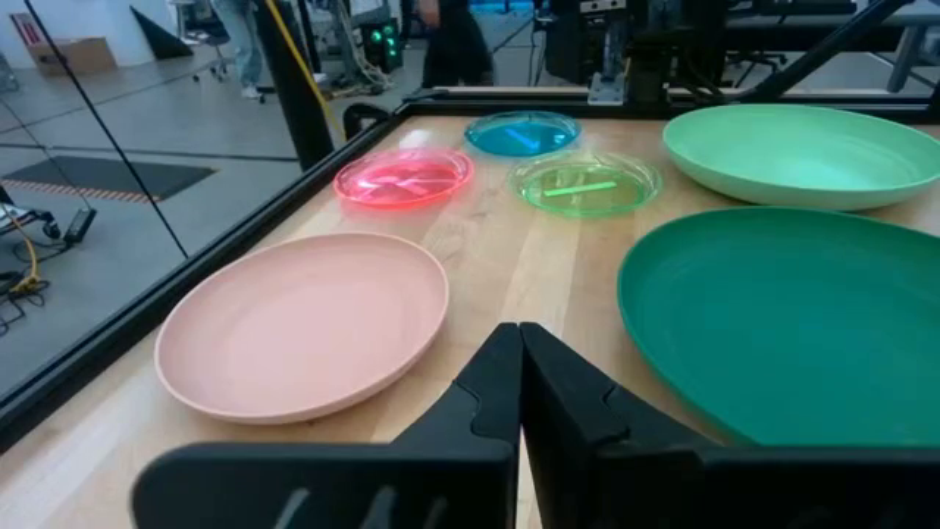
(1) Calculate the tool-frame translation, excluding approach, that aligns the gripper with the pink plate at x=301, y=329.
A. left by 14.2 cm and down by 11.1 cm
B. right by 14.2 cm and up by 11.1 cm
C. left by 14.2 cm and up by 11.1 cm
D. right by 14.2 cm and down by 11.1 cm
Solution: A.
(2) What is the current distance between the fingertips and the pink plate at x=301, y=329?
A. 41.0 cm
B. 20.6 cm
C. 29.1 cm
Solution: C.
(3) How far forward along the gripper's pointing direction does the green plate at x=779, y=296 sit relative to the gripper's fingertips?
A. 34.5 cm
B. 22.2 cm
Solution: B.
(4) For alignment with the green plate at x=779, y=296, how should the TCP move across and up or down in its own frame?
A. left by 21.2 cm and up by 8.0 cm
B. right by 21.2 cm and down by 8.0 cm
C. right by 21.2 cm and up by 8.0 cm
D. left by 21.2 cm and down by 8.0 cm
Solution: B.
